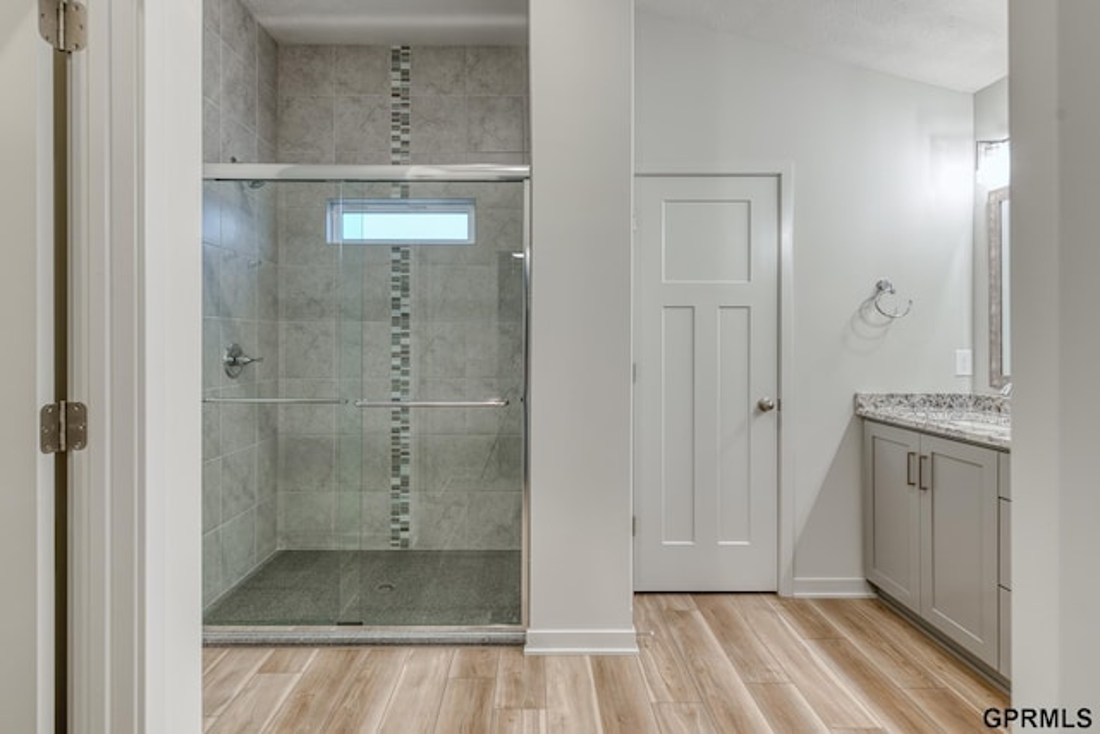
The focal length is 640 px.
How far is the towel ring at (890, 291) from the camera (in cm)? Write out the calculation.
Endpoints: (874, 285), (908, 314)
Actual size ≈ 21.8 cm
Size in pixels = √((908 − 874)² + (314 − 285)²) = 45 px
Distance from the camera = focal length × actual size ÷ size in pixels = 640 × 21.8 ÷ 45 = 310.0 cm
